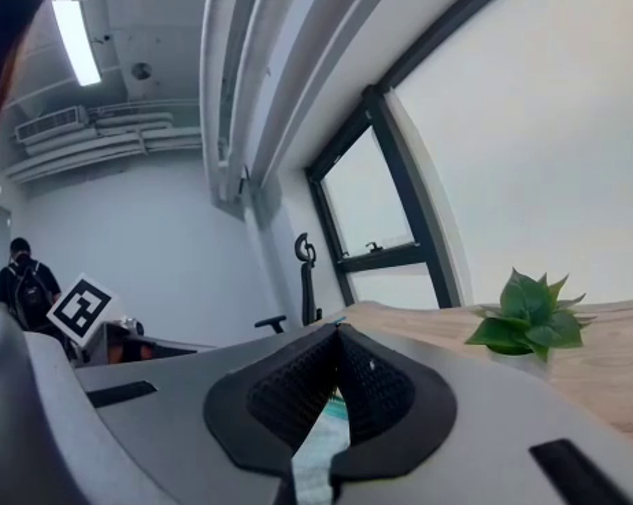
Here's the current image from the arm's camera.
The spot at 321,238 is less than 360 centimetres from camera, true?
yes
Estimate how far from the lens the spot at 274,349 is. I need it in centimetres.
8.8 centimetres
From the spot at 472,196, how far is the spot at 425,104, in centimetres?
47.5 centimetres
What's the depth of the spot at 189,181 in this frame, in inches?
89.1 inches
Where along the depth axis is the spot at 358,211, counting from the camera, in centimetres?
136.5 centimetres
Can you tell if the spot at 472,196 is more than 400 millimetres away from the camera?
yes
